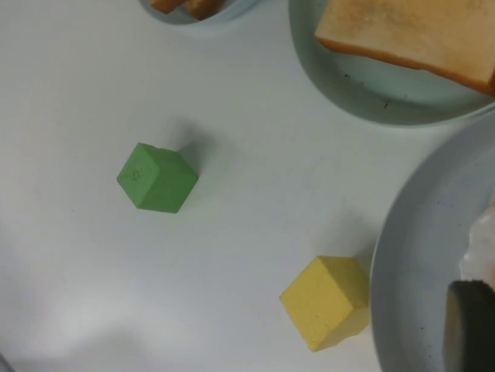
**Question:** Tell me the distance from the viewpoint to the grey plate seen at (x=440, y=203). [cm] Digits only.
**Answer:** 28.0

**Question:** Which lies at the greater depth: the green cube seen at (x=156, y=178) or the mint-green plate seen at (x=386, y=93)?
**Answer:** green cube

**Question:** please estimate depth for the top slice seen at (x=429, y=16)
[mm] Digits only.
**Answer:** 282

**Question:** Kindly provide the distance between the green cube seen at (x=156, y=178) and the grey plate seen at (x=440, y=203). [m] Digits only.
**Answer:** 0.193

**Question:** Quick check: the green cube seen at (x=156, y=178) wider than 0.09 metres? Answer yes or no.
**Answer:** No.

